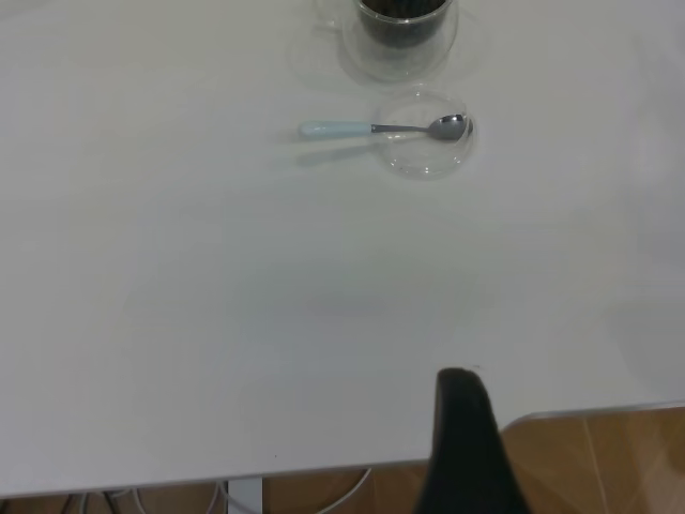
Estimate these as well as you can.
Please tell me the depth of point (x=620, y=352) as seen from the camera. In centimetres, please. around 47.5 centimetres
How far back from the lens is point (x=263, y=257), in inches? around 20.2 inches
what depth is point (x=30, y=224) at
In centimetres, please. around 53.0 centimetres
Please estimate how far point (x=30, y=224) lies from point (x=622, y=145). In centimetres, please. around 48.8 centimetres
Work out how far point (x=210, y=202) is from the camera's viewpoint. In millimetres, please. around 536 millimetres
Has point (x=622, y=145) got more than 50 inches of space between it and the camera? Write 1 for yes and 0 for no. 0
